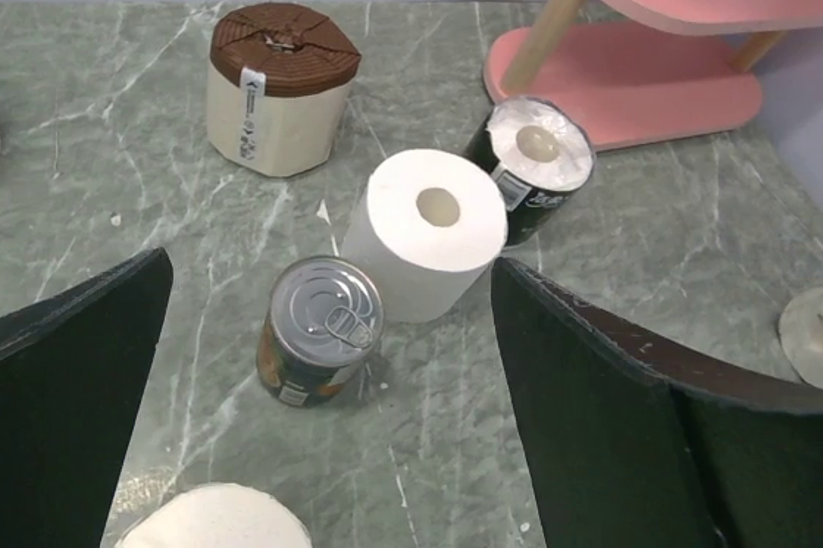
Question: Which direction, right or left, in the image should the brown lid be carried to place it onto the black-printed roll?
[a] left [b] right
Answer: [b]

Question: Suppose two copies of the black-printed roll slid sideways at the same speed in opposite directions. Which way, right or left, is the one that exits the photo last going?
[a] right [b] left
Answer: [b]

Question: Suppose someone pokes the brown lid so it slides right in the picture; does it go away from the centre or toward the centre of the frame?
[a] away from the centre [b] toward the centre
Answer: [b]

